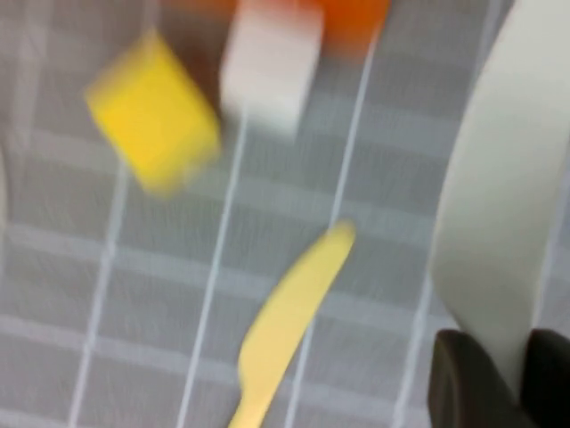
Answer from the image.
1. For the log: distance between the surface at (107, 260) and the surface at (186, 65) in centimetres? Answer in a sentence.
I'd say 10.0 cm.
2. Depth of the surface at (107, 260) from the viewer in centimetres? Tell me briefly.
Estimated at 25.4 cm.
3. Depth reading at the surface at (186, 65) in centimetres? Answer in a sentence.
I'd say 25.6 cm.
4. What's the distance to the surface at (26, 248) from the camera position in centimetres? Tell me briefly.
Roughly 25.3 cm from the viewpoint.
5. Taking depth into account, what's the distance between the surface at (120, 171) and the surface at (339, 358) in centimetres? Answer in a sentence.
It comes to 13.9 cm.
